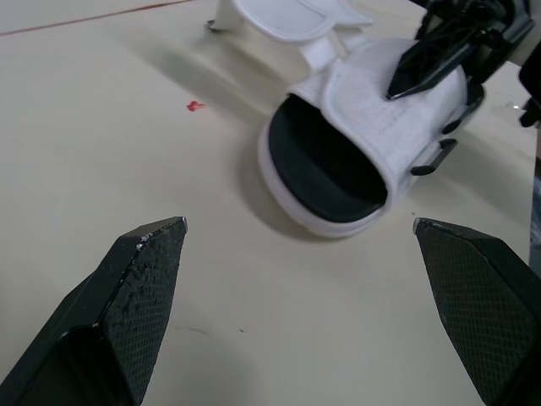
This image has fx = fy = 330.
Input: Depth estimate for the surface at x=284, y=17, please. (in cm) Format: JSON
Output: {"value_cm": 22}
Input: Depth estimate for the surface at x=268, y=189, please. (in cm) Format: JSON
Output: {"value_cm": 21}
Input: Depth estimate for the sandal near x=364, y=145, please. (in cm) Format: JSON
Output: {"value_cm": 18}
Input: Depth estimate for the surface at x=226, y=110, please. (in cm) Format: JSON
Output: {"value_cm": 24}
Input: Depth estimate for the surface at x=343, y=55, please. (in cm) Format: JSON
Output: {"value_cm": 24}
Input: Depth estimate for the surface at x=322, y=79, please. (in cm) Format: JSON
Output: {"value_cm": 21}
